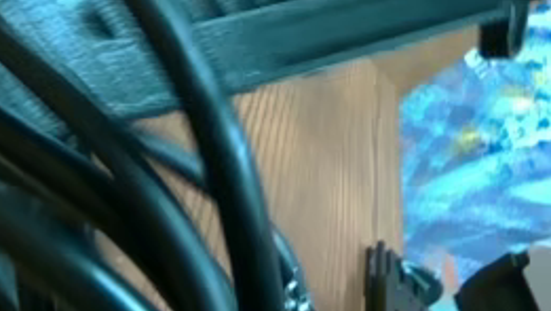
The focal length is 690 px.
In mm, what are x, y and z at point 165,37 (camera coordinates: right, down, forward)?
(-12, -13, 75)

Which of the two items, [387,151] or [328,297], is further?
[387,151]

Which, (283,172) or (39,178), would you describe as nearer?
(39,178)

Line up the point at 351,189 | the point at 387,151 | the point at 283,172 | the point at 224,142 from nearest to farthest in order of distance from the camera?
the point at 224,142 → the point at 283,172 → the point at 351,189 → the point at 387,151

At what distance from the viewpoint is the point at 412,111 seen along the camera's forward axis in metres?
1.084

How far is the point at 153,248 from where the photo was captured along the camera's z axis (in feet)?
0.271

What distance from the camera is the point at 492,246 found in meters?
1.203

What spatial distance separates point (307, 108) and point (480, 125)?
43.1cm

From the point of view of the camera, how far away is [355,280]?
64.0 centimetres

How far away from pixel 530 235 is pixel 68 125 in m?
1.190

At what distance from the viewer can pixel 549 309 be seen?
445 millimetres

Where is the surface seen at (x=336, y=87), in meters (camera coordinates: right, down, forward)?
(0.076, -0.086, 0.856)

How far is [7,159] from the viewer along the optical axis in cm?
8.3

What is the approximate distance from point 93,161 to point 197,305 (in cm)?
2.2

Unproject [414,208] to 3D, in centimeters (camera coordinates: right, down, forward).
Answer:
(23.6, 8.8, 118.8)

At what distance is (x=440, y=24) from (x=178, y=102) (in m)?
0.042

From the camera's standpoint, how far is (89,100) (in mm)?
83

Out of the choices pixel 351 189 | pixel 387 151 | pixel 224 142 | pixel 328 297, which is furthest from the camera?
pixel 387 151

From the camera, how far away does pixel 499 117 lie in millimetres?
1070

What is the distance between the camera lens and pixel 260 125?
0.659m

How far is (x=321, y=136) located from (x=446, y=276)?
0.609m

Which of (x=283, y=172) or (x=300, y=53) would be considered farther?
(x=283, y=172)

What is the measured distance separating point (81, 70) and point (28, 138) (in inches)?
0.41
